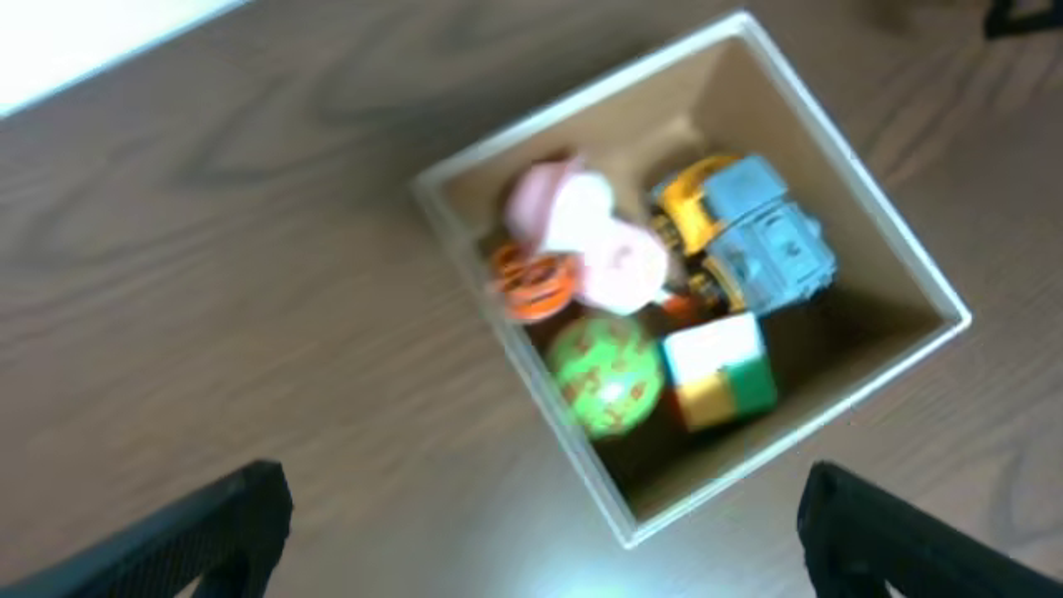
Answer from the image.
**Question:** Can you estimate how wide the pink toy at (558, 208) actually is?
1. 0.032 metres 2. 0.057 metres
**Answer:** 2.

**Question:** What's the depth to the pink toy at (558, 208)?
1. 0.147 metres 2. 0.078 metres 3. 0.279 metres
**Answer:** 3.

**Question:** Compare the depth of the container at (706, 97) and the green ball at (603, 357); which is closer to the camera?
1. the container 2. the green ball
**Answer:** 2.

